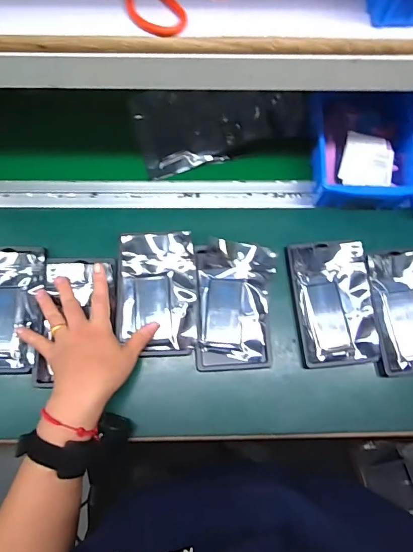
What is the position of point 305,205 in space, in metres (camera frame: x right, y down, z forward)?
(0.141, -0.100, 0.536)

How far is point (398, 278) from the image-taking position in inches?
19.61

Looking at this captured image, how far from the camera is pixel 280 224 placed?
53.0 centimetres

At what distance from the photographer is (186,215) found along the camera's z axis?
531 mm

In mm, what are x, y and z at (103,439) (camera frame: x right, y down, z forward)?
(-108, 171, 397)

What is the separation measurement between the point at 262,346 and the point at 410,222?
0.278 meters

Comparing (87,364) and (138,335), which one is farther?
(138,335)

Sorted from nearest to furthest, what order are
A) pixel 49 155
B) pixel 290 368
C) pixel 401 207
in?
pixel 290 368 < pixel 401 207 < pixel 49 155

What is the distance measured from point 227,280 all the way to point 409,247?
0.874ft

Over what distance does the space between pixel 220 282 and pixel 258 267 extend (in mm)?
52

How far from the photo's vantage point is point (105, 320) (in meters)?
0.439

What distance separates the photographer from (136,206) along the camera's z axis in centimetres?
53.4

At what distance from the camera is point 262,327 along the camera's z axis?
472 mm

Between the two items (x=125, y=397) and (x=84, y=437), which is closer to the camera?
(x=84, y=437)

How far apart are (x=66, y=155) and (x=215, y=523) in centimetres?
57.3

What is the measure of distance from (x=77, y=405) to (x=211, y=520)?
170 millimetres

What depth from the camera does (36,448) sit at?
1.206 ft

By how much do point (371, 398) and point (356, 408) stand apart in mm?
22

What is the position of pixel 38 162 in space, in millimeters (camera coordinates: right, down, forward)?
(-273, -185, 616)

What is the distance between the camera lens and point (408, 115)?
512 mm

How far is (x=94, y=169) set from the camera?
657 mm

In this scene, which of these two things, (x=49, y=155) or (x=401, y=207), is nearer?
(x=401, y=207)

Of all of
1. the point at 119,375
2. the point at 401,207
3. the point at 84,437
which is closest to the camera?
the point at 84,437
